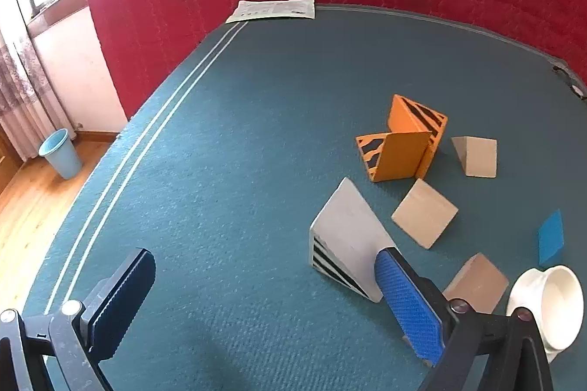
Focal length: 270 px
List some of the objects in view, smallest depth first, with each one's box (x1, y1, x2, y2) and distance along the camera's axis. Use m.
wooden block: [443, 253, 508, 314]; 0.092 m
white triangular block: [309, 178, 395, 302]; 0.105 m
wooden block: [391, 179, 458, 249]; 0.125 m
wooden block: [356, 131, 430, 182]; 0.138 m
wooden block: [451, 136, 497, 178]; 0.145 m
wooden block: [388, 94, 448, 179]; 0.153 m
blue trash bin: [39, 128, 82, 180]; 1.152 m

